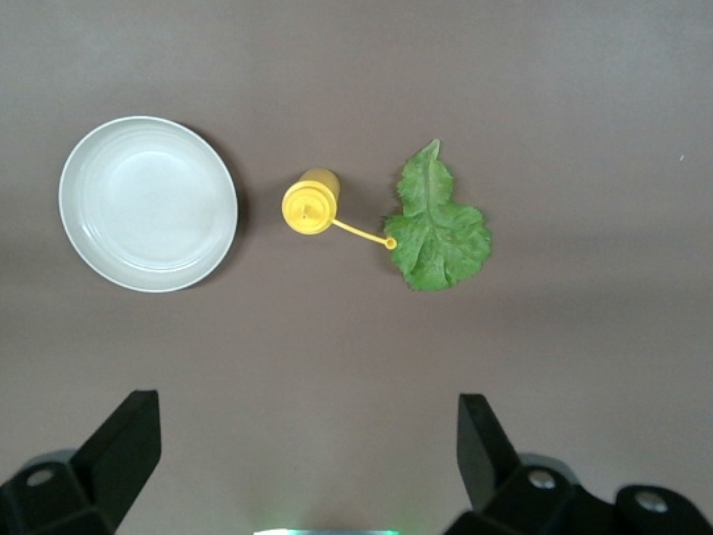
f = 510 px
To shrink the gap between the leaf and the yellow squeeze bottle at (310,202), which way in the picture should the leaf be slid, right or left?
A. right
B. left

B.

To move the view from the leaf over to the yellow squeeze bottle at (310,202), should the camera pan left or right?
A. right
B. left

B.

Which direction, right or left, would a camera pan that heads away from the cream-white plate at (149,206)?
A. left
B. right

B.

